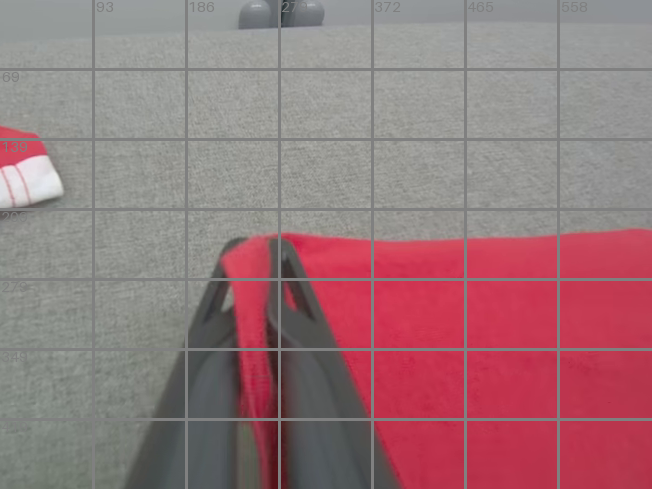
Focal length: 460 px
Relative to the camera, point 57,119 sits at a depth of 181 millimeters.
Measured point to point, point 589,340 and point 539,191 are 75 millimeters apart.
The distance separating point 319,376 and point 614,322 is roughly 133 millimeters.
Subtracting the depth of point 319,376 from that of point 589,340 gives 84 millimeters.
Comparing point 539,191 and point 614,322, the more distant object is point 539,191.
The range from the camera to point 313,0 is 549 millimeters.
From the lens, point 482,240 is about 176 millimeters away.
